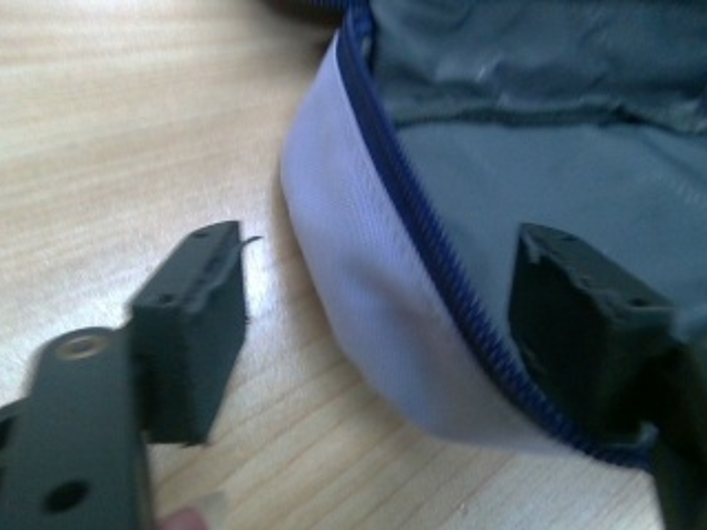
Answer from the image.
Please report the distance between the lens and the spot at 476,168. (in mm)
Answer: approximately 151 mm
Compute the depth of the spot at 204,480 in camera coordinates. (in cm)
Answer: approximately 10.4 cm
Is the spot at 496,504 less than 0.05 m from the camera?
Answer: no
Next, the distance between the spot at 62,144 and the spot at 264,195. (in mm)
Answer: approximately 53 mm
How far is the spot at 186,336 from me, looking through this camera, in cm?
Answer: approximately 7.0 cm
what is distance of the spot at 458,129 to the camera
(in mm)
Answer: approximately 155 mm
